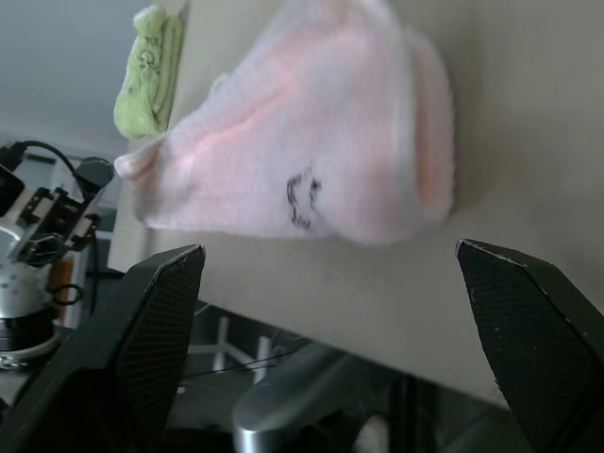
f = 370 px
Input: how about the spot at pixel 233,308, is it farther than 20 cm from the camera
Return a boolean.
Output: True
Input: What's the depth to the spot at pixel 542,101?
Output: Roughly 11.3 cm.
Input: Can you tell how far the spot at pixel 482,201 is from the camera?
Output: Roughly 12.2 cm.
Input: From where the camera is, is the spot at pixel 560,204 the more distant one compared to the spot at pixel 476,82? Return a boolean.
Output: False
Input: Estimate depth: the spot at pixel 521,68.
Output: Roughly 11.9 cm.
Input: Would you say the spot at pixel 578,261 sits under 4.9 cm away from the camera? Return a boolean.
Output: False
